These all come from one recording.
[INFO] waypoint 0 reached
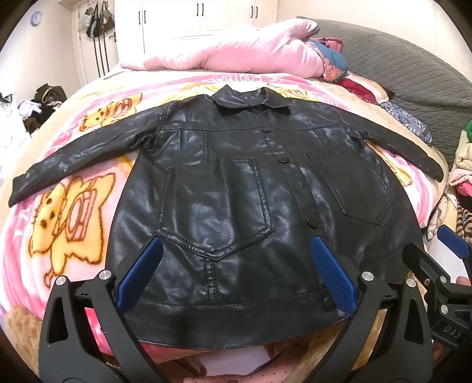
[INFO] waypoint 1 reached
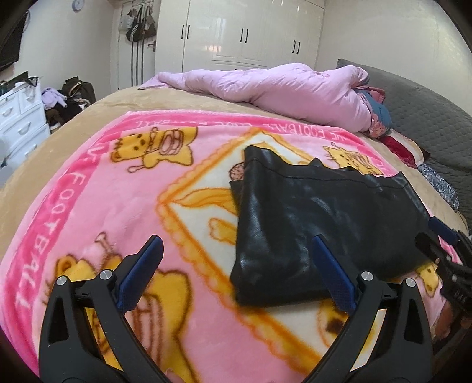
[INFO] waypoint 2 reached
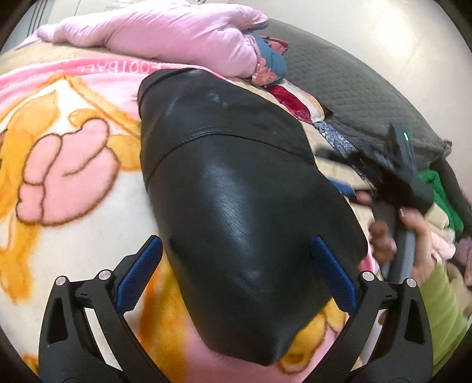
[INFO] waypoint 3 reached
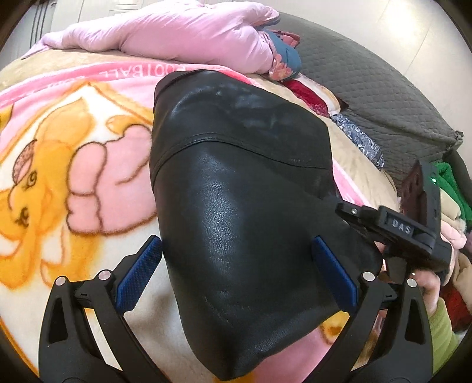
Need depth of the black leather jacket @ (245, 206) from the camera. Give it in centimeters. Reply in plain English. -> Relative to the camera, the black leather jacket @ (245, 206) sits at a depth of 10.3 cm.
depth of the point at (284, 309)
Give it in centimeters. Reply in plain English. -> Seen from the camera, the point at (284, 309) lies at a depth of 8.1 cm.
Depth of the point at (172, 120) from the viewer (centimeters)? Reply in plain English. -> From the viewpoint of this photo, the point at (172, 120) is 13.9 cm away.
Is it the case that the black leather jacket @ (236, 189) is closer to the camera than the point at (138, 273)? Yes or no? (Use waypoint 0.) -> No.
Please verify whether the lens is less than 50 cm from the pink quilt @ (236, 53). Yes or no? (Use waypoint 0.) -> No.
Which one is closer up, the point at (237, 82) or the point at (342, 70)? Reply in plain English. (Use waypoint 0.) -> Of the point at (342, 70) and the point at (237, 82), the one nearer the lens is the point at (237, 82).
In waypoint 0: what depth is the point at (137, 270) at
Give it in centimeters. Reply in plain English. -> The estimated depth of the point at (137, 270) from the camera is 7.4 cm.
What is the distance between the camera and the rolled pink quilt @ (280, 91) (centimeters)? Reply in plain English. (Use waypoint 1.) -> Judging by eye, the rolled pink quilt @ (280, 91) is 73.9 cm from the camera.
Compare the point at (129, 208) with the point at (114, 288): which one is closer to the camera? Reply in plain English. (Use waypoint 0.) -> In the depth comparison of the point at (129, 208) and the point at (114, 288), the closer one is the point at (114, 288).
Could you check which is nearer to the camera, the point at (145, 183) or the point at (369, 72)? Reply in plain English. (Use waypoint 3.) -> Of the point at (145, 183) and the point at (369, 72), the one in front from the camera's view is the point at (145, 183).
